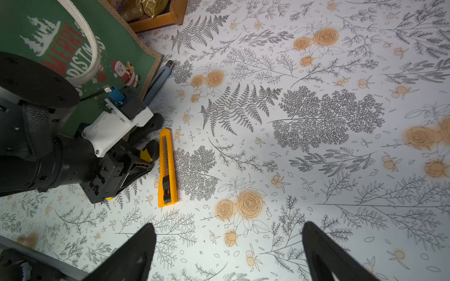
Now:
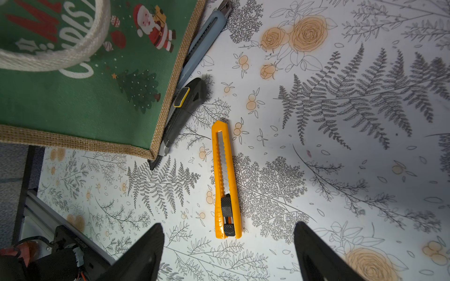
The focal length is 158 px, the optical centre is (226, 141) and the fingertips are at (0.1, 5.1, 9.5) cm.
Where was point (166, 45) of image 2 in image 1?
[133, 83]
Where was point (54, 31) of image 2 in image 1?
[64, 70]
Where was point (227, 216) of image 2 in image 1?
[166, 189]
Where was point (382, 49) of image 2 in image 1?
[247, 84]
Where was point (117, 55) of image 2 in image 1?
[99, 86]
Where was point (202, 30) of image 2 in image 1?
[156, 76]
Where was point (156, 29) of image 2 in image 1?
[127, 74]
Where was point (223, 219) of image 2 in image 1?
[163, 192]
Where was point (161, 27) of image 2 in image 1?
[130, 73]
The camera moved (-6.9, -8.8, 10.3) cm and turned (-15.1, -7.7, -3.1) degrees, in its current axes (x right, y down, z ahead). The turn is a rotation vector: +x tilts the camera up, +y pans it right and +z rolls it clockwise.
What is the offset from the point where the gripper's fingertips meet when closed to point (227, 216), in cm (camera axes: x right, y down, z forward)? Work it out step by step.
Match in image 1: (166, 189)
Lens distortion: small
With the camera's turn undone = (166, 189) rotated by (15.1, 7.7, 3.1) degrees = (190, 142)
Parallax in y = 142 - 216 = -74 px
Pixels from centre = 142 - 141 = 1 px
Depth = (focal length * move down - pixels from centre * move ahead) / parallax = (158 * (-8.8) - 1 * 10.3) / (-74) = (-1390.4 - 10.3) / (-74) = -1400.7 / (-74) = 18.9 cm
Right of the camera ≈ 0.1 cm
Down from the camera ≈ 8.4 cm
From the fingertips = (right, down, depth) - fingertips = (0.1, 8.4, 18.9) - (0.1, 5.1, 9.5) = (0.0, 3.3, 9.4) cm
Between the fingers? no
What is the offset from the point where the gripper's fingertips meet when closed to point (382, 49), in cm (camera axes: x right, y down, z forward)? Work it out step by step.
Match in image 1: (247, 84)
Lens distortion: small
With the camera's turn undone = (247, 84) rotated by (15.1, 7.7, 3.1) degrees = (279, 30)
Parallax in x = 279 - 382 = -103 px
Pixels from centre = 279 - 226 = 53 px
Depth = (focal length * move right - pixels from centre * move ahead) / parallax = (158 * (-6.9) - 53 * 10.3) / (-103) = (-1090.2 - 545.9) / (-103) = -1636.1 / (-103) = 15.9 cm
Right of the camera ≈ 15.7 cm
Down from the camera ≈ -8.7 cm
From the fingertips = (right, down, depth) - fingertips = (15.7, -8.7, 15.9) - (0.1, 5.1, 9.5) = (15.6, -13.8, 6.4) cm
Between the fingers? no
